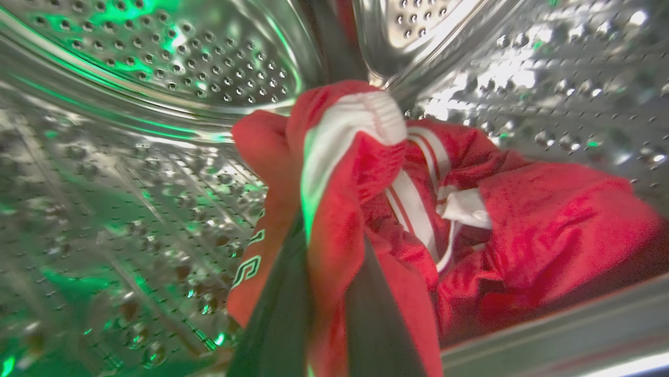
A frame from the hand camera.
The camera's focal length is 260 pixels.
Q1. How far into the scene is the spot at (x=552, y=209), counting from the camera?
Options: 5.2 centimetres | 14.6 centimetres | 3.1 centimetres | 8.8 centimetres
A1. 14.6 centimetres

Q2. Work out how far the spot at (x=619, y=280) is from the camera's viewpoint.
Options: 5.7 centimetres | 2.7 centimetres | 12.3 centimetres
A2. 12.3 centimetres

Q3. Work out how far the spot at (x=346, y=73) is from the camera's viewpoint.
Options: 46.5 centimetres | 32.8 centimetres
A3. 32.8 centimetres

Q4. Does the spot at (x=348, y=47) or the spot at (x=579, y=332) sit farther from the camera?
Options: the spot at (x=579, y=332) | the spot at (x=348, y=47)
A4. the spot at (x=348, y=47)

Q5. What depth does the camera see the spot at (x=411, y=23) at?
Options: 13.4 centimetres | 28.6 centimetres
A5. 28.6 centimetres

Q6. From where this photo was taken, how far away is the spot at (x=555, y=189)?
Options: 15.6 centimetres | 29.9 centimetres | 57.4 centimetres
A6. 15.6 centimetres

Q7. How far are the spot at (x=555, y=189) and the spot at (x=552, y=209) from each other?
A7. 1.8 centimetres.

